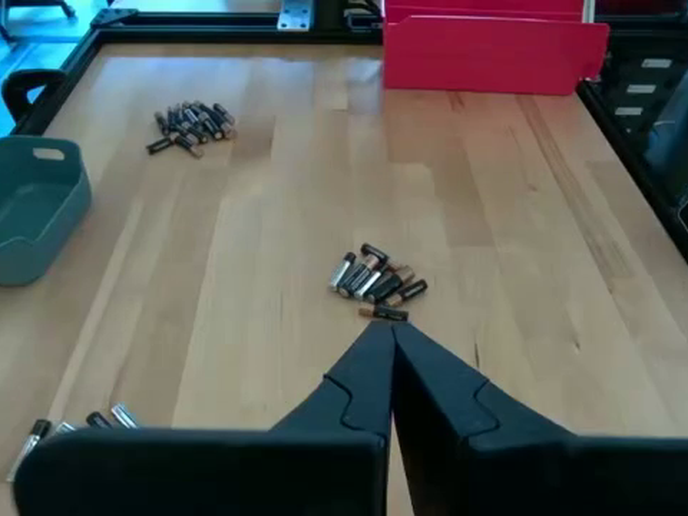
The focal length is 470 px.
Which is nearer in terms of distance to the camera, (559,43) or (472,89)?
(559,43)

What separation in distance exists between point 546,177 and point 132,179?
0.465 metres

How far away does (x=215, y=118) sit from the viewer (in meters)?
0.582

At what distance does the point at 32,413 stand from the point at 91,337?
0.069 meters

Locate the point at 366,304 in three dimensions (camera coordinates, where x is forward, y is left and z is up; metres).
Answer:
(0.411, -0.019, -0.041)

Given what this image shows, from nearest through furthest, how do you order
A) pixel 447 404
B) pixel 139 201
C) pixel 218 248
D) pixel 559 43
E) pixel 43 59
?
1. pixel 447 404
2. pixel 218 248
3. pixel 139 201
4. pixel 559 43
5. pixel 43 59

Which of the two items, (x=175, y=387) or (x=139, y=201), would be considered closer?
(x=175, y=387)

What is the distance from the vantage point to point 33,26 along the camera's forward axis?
2687mm

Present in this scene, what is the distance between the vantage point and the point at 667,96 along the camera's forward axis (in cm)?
80.0

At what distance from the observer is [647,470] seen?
0.034 metres

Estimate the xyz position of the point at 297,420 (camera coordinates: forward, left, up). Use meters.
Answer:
(0.062, 0.006, -0.022)

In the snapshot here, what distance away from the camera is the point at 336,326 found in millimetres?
396

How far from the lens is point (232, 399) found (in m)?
0.350

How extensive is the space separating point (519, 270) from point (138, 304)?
13.75 inches

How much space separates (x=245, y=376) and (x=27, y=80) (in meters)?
0.514

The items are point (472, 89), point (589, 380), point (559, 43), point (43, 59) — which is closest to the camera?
point (589, 380)

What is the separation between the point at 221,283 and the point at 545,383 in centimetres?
28.6

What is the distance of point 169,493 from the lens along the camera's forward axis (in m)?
0.035

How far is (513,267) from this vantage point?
441 mm

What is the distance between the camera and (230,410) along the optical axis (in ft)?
1.132

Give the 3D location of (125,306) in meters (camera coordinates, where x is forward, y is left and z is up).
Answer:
(0.402, 0.192, -0.042)

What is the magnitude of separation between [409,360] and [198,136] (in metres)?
0.537

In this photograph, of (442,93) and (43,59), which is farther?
(43,59)
